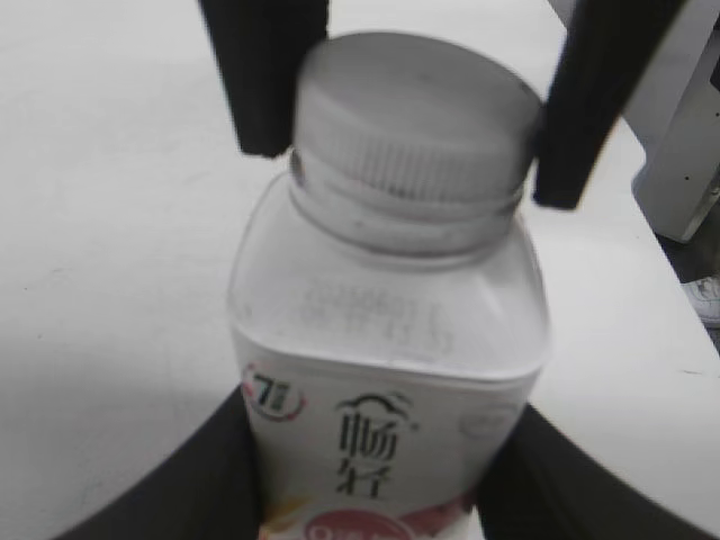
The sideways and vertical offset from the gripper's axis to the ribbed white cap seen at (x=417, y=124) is 0.005 m to the right and 0.065 m up.
